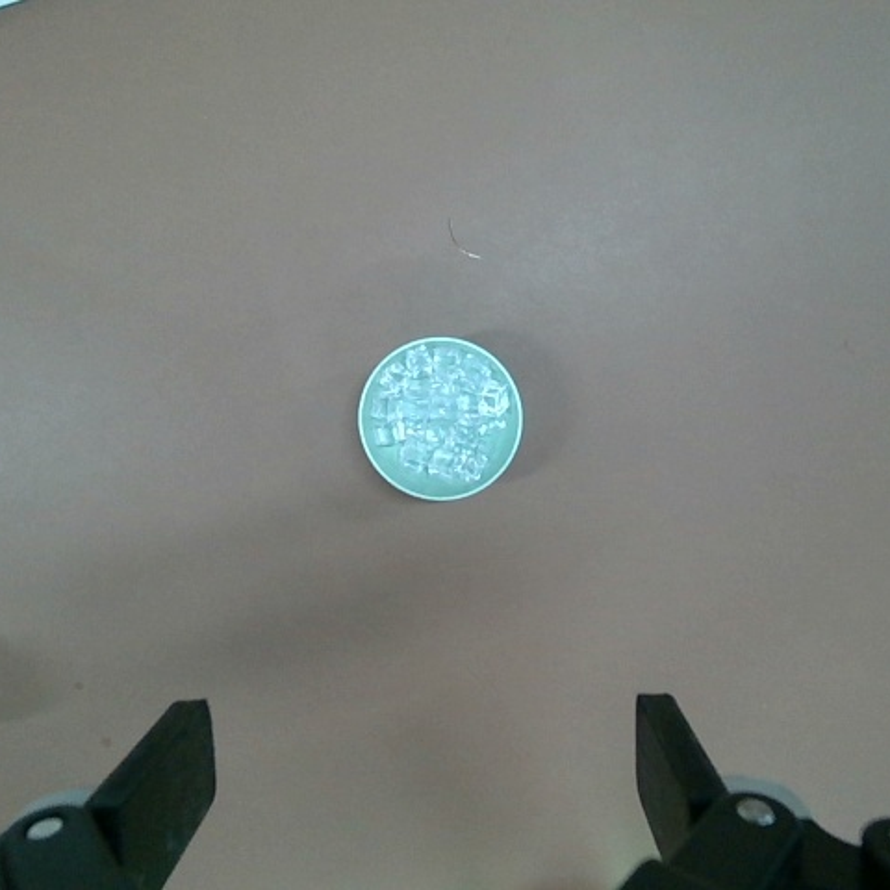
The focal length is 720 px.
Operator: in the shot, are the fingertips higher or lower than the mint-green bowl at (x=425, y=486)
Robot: lower
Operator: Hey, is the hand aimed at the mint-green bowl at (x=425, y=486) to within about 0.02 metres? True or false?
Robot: false
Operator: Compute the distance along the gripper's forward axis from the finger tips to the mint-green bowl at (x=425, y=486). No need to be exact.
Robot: 44 centimetres
